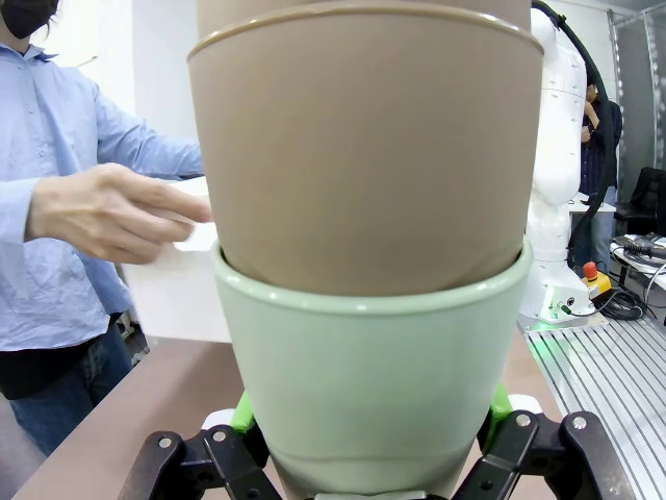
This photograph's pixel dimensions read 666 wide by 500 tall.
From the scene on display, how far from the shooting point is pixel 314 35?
46mm

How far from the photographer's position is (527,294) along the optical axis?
2.766ft

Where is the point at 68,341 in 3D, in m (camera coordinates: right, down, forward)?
(-0.424, 0.135, 0.489)

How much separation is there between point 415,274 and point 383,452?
0.143 feet

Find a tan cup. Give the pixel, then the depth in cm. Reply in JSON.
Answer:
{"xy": [364, 156], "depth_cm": 5.2}

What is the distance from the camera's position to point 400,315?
60 millimetres

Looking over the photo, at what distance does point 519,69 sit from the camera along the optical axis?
51mm

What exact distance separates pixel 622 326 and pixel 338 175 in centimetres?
100.8

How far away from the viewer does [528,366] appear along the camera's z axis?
0.459 m

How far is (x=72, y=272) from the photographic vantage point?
52.2cm

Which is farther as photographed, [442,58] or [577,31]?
[577,31]

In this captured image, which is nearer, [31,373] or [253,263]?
[253,263]

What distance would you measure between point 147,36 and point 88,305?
183.5 centimetres

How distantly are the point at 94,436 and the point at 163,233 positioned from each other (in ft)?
0.989

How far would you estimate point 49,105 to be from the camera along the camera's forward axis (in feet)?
1.492

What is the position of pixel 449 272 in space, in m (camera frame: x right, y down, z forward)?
(0.019, 0.003, 0.061)

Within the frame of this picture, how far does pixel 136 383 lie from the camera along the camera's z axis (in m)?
0.487

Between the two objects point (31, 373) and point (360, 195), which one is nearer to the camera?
point (360, 195)

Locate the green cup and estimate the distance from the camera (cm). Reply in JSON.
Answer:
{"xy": [375, 385], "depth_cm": 6.6}
